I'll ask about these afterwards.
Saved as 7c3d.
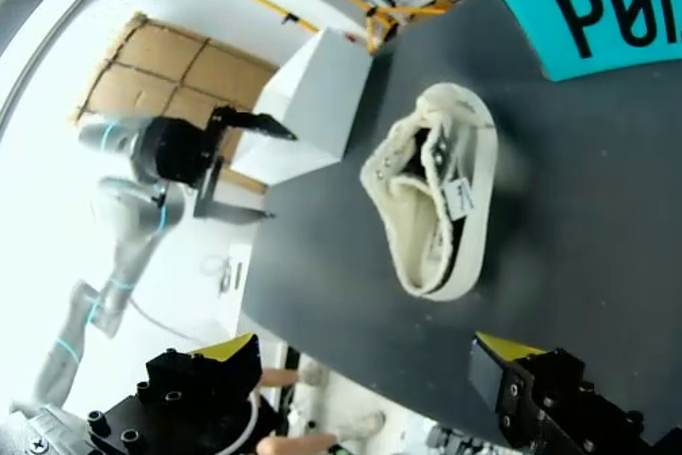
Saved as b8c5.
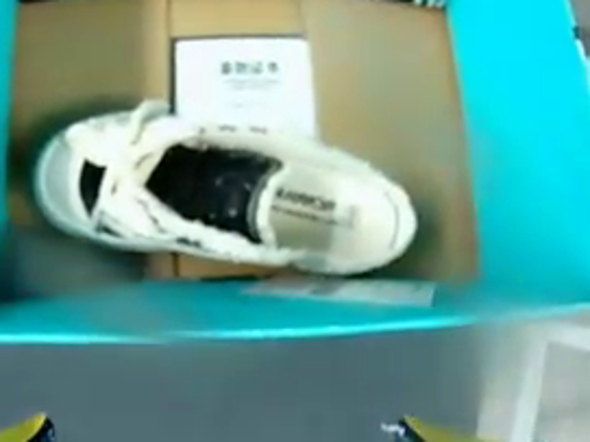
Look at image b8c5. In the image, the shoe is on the left.
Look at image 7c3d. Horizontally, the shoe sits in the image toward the right.
